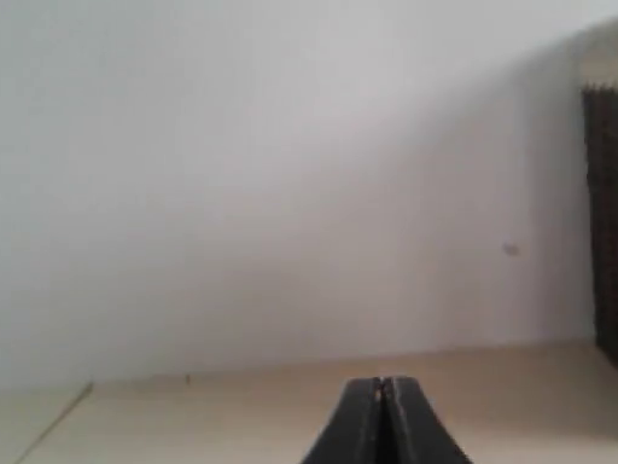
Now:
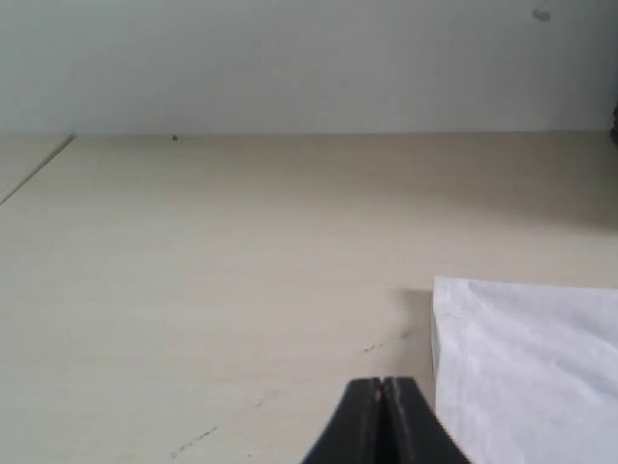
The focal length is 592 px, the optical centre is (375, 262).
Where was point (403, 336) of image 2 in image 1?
out of view
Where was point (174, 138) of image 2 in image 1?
[187, 376]
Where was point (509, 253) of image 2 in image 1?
out of view
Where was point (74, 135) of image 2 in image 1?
[92, 384]
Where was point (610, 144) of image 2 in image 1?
[596, 351]
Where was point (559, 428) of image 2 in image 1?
out of view
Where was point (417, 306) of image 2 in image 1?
out of view
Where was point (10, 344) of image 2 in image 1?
out of view
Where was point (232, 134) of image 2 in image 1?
[242, 369]
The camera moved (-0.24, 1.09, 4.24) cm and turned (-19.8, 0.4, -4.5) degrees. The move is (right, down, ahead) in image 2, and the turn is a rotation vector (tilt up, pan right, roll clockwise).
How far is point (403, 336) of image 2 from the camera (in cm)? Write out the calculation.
Same point in image 1: out of view, so can't triangulate
Depth by eye ≈ 39.4 cm
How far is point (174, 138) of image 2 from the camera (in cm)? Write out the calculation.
Same point in image 1: (187, 376)
Lens distortion: small
With the camera's turn undone = (187, 376) rotated by (19.8, -0.4, 4.5) degrees = (182, 154)
Parallax in y = 154 - 138 = 16 px
Pixels from centre = 154 - 262 = -108 px
Depth = (focal length × move down - pixels from centre × move ahead) / parallax = (592 × 1.09 - (-108) × 4.24) / 16 = (645.28 - (-457.92)) / 16 = 1103.2 / 16 = 69.0 cm
